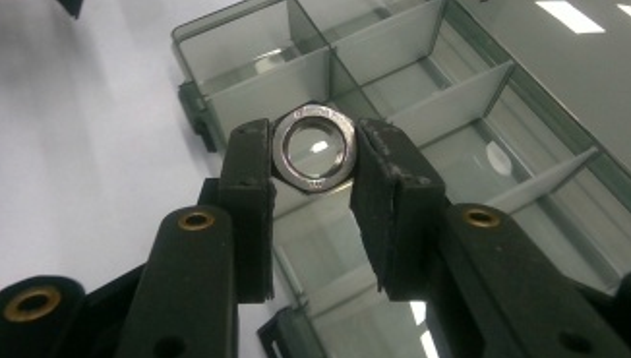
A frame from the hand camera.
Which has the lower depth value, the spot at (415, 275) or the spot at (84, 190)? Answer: spot at (415, 275)
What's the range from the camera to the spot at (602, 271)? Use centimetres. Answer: 18.7
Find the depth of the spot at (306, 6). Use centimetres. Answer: 23.0
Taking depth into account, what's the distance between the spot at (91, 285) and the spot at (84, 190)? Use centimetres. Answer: 5.2
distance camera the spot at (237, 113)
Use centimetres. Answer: 19.9
